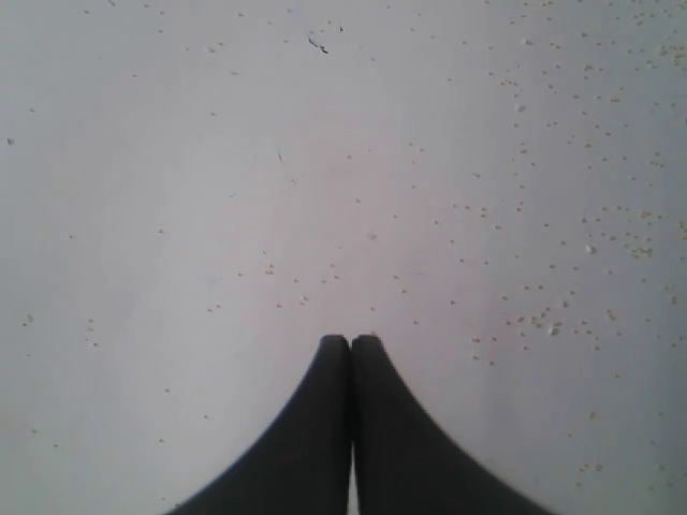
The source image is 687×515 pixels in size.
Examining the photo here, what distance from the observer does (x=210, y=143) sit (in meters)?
0.310

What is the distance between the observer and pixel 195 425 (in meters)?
0.295

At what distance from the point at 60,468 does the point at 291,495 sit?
29.8 centimetres

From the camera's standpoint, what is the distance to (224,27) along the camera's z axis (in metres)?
0.317

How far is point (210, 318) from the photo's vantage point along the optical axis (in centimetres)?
30.0

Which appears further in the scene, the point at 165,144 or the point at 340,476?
the point at 165,144

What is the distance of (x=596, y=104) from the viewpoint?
0.298 meters

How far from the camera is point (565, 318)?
11.27 inches

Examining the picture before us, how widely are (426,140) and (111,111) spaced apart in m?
0.187

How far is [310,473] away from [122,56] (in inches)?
12.37

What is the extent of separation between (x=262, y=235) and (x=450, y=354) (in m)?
0.124

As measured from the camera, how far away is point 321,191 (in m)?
0.303

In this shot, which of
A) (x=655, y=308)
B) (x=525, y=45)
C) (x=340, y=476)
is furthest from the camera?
(x=525, y=45)

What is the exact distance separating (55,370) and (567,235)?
296 mm

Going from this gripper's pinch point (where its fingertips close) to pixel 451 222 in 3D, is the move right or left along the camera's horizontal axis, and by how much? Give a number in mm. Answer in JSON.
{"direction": "right", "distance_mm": 60}

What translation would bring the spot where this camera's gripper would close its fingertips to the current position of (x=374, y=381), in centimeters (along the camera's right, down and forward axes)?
(0.4, -0.6, -2.6)

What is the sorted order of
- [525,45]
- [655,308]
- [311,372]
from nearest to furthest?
[311,372] < [655,308] < [525,45]

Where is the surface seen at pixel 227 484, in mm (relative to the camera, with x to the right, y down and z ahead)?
(-14, 31, 65)

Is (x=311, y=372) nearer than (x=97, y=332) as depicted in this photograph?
Yes

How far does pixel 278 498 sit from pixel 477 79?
0.929ft

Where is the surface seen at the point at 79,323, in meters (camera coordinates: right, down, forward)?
(-0.149, 0.051, 0.305)

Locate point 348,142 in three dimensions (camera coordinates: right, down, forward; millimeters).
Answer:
(4, -53, 305)

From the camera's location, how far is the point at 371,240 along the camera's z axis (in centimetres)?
29.8

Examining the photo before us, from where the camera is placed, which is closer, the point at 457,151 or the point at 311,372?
the point at 311,372

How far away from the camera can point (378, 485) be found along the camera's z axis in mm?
65

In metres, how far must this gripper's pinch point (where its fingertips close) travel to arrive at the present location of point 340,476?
0.051

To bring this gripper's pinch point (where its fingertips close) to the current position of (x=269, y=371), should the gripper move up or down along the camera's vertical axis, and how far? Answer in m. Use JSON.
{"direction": "down", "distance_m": 0.045}
